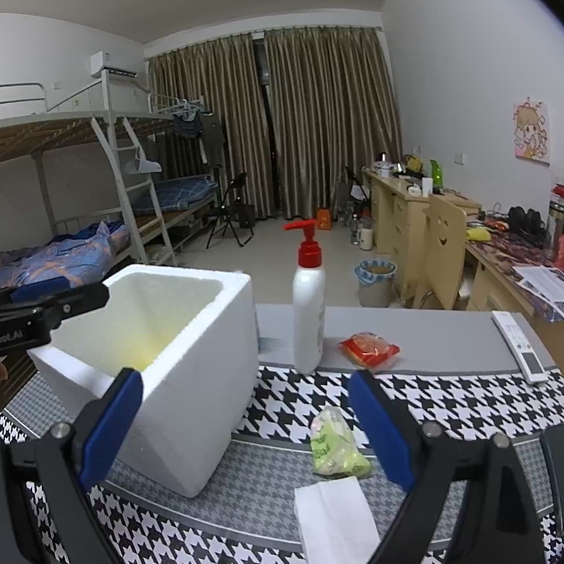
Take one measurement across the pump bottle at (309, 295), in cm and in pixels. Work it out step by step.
Physical size ~ 3.7 cm
Opposite edges: (292, 297), (324, 295)
Size in the image = sqrt((324 - 292)**2 + (297 - 295)**2) = 32 px
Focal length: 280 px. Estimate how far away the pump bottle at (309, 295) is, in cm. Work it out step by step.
Depth = focal length * physical size / size in the image = 280 * 3.7 / 32 = 32.4 cm
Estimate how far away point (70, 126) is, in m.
1.482
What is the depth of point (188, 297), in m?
0.306
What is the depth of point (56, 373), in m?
0.181
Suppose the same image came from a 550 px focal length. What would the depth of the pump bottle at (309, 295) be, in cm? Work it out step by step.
Depth = focal length * physical size / size in the image = 550 * 3.7 / 32 = 63.6 cm
